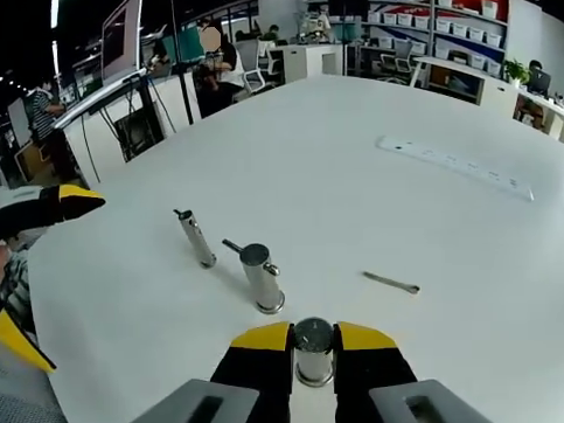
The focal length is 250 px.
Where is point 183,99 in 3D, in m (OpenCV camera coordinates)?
(-0.764, -0.852, 1.660)

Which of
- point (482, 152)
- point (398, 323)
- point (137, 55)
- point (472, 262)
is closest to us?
point (398, 323)

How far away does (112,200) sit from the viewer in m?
0.357

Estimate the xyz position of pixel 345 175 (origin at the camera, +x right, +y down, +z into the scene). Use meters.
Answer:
(0.086, -0.049, 0.330)

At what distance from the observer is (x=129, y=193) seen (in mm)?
364

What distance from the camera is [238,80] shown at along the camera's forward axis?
229.9 cm

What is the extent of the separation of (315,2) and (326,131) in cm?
542.0

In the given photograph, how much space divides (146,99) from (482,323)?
0.932 meters

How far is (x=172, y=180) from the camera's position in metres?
0.372

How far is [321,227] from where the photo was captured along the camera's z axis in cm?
26.0

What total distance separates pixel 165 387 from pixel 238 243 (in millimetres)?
161

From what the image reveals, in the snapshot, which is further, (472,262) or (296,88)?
(296,88)

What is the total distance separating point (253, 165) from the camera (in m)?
0.375

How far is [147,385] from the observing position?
0.142 meters

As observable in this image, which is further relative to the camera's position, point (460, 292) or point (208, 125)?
point (208, 125)

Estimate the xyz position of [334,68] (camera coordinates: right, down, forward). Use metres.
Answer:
(0.815, -2.334, 3.481)

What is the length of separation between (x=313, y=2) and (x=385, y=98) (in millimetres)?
5178

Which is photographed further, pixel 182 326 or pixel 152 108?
pixel 152 108

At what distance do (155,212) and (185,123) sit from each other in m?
1.924

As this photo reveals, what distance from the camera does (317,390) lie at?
0.452 ft

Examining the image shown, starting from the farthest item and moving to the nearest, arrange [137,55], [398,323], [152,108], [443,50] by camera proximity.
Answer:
[443,50] → [152,108] → [137,55] → [398,323]

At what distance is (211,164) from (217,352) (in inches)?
11.91

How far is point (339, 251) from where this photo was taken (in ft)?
0.764
